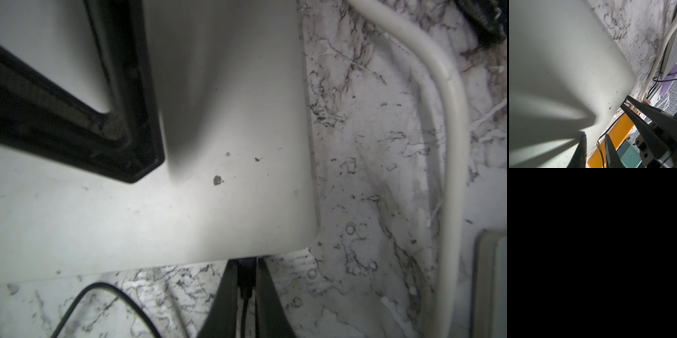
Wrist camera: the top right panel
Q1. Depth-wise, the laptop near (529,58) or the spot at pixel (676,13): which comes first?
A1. The laptop near (529,58).

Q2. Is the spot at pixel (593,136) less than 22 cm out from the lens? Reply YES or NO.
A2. YES.

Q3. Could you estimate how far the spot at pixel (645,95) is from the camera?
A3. Approx. 28.6 cm.

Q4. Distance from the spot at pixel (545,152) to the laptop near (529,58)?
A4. Approx. 6.3 cm.

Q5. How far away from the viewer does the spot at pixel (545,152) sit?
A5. Approx. 6.5 cm.

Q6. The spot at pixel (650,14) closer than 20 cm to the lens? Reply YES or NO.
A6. YES.

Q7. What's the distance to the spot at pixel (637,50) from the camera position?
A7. Approx. 11.2 cm.

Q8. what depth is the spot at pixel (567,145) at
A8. Approx. 8.1 cm.

